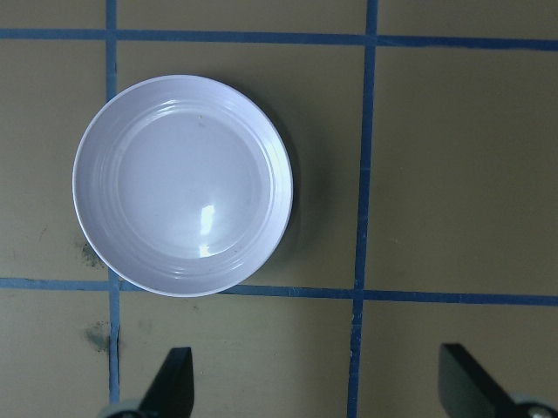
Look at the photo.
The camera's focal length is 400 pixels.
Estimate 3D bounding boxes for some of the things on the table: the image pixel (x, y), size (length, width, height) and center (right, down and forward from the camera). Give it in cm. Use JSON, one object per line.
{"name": "white plate", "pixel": [182, 185], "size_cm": [19.5, 19.4, 2.3], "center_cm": [-8.7, -2.0, 37.9]}

